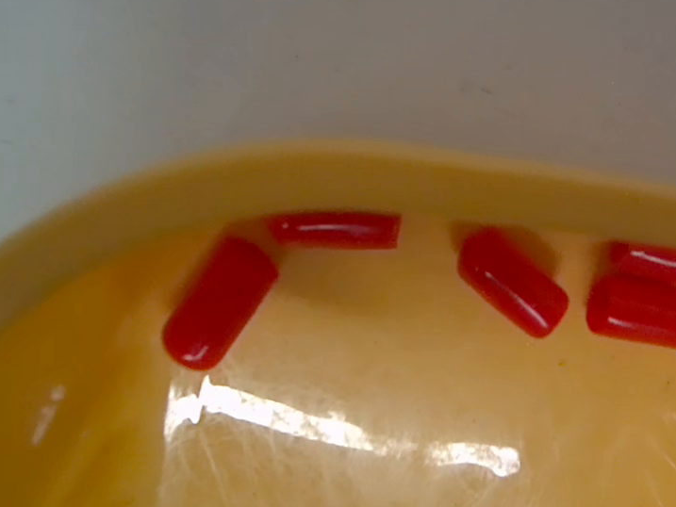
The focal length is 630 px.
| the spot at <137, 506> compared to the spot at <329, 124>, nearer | spot at <329, 124> |
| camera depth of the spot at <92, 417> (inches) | 5 |
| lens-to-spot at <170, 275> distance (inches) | 5 |
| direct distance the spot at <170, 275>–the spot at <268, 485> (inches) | 2 |
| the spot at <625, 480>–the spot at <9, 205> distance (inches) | 5 |
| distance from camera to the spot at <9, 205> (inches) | 5 |
